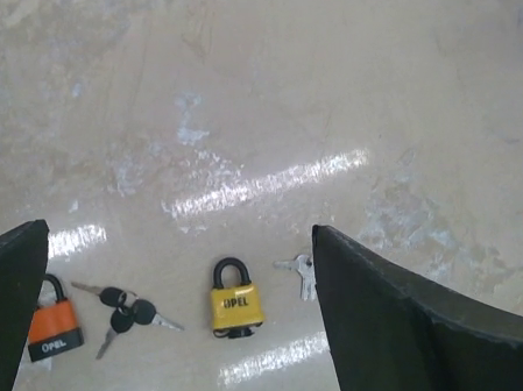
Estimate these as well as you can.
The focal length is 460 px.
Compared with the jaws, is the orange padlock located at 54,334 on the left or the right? Left.
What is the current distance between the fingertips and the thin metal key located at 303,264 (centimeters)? About 33.2cm.
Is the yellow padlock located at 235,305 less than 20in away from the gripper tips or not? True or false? True.
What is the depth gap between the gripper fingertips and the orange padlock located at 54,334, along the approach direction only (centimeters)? About 6.9cm.
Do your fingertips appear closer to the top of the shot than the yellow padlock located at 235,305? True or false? True.
